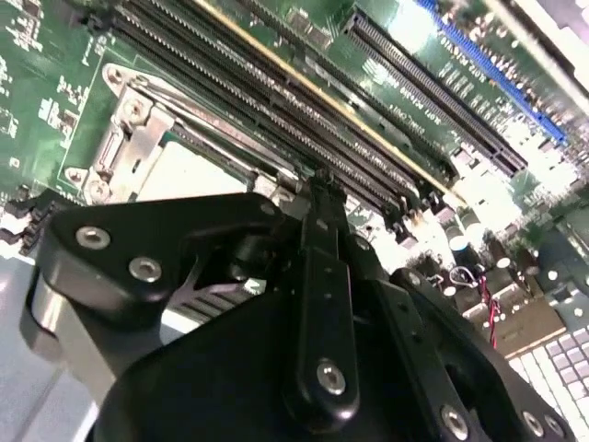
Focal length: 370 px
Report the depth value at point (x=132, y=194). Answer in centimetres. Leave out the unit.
16.5

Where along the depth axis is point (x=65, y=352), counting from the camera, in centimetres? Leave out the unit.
7.3

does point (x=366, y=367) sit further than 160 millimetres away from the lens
nope

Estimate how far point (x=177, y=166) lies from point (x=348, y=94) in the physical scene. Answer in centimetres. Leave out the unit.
7.6

